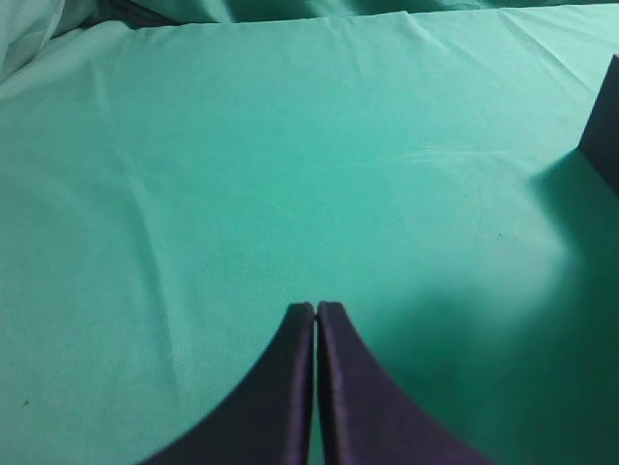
In the gripper frame, the vertical correction needed to align with the cube @ [604, 127] is 1.0 cm up.
The lateral move that lines the hand up with the cube @ [604, 127] is 20.5 cm right.
The gripper's remaining advance to be level with the cube @ [604, 127] is 24.0 cm.
